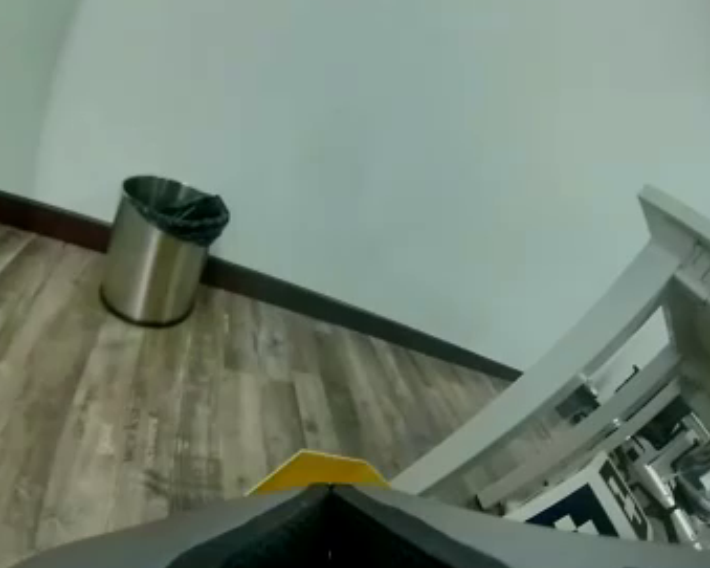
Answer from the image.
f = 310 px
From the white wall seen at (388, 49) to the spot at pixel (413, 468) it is 38.0 in.
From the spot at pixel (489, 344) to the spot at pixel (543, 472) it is 34.6 in.
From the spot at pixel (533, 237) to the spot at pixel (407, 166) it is 27.1 in.
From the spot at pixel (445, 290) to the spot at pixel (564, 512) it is 46.7 in.
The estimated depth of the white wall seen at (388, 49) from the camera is 29.3 in.
